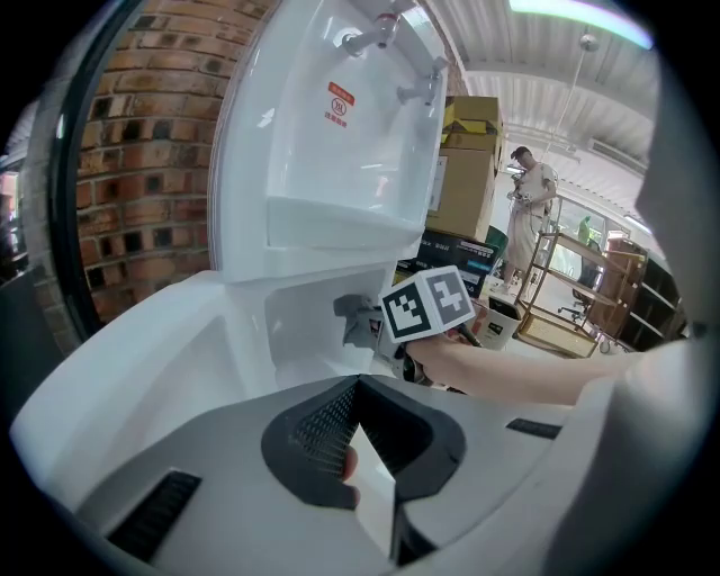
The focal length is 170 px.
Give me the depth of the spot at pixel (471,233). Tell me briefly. The camera is 38.1 centimeters from the spot at pixel (471,233).
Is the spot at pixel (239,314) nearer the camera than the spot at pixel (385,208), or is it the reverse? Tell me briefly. It's the spot at pixel (239,314).
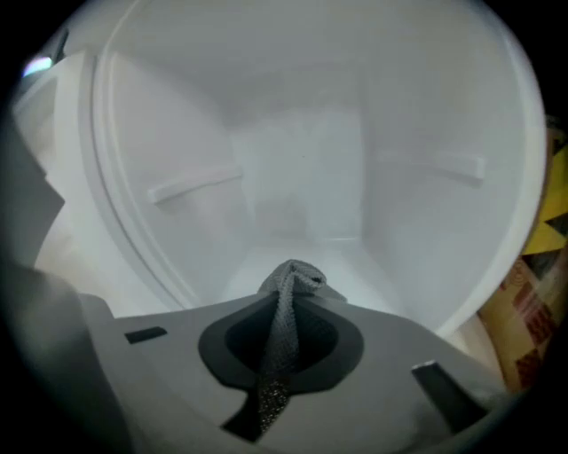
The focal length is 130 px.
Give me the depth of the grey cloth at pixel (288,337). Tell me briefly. The camera is 8.0 centimeters from the grey cloth at pixel (288,337).
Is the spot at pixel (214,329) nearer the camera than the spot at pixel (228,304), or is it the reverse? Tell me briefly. It's the spot at pixel (214,329).
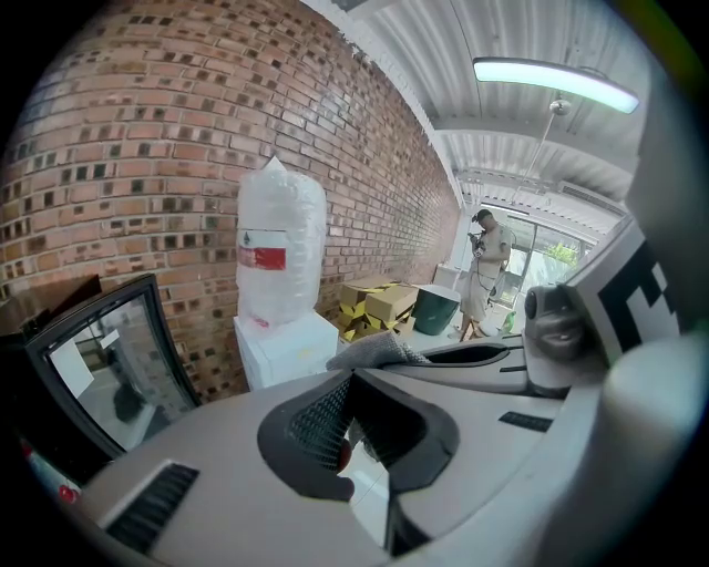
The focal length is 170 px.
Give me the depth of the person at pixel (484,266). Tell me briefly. The camera is 162.8 centimeters from the person at pixel (484,266).
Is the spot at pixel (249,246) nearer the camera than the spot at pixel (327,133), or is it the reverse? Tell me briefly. It's the spot at pixel (249,246).
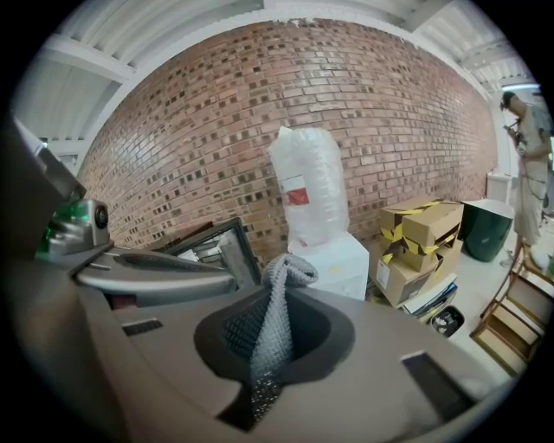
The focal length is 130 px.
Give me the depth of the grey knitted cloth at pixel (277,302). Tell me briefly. The camera is 8.4 centimeters from the grey knitted cloth at pixel (277,302).
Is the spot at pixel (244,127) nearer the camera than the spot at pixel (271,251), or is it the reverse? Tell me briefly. It's the spot at pixel (244,127).
